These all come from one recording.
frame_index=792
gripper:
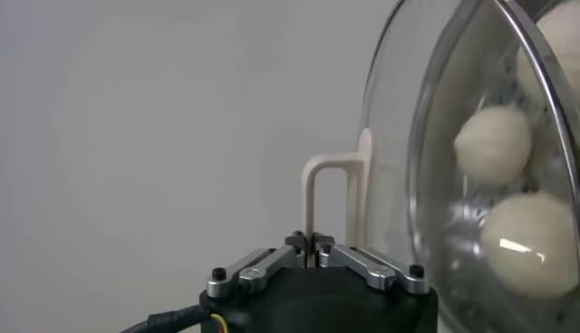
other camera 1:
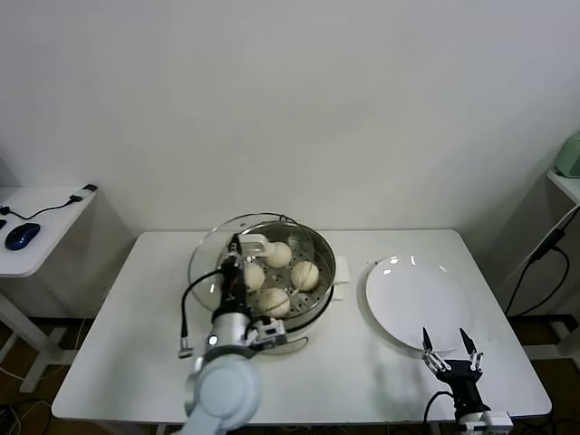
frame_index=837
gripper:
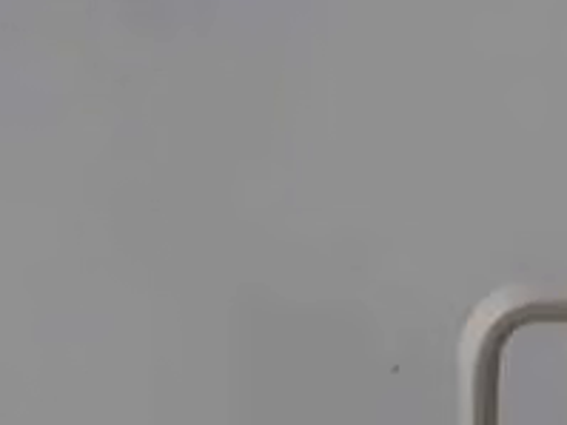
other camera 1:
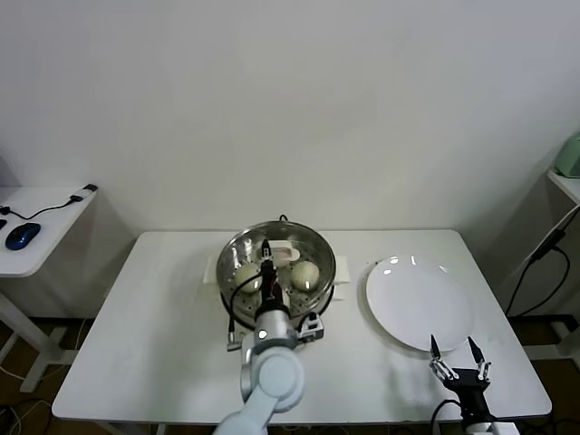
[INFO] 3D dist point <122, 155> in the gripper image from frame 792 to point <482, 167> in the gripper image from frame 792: 22.6 inches
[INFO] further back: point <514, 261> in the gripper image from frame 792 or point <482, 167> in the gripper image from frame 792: point <482, 167> in the gripper image from frame 792
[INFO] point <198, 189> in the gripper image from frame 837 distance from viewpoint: 20.6 inches
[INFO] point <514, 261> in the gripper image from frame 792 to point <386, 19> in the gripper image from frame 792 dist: 16.7 inches
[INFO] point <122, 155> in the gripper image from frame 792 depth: 22.0 inches
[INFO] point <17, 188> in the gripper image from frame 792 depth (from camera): 22.5 inches
